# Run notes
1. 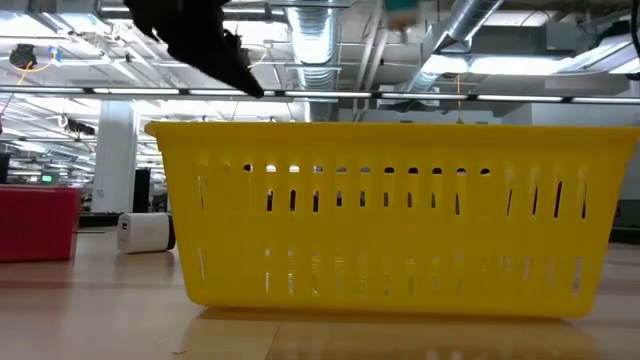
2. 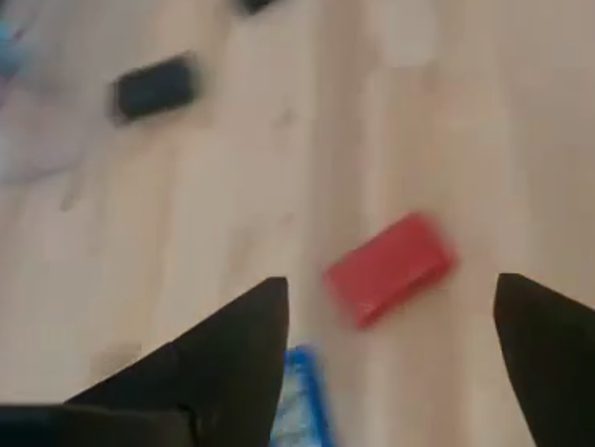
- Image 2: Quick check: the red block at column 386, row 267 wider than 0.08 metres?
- no
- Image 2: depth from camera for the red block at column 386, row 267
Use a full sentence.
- The red block at column 386, row 267 appears at a camera distance of 0.270 metres.
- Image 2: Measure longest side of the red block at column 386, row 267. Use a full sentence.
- The estimate for the length of the red block at column 386, row 267 is 0.066 metres.
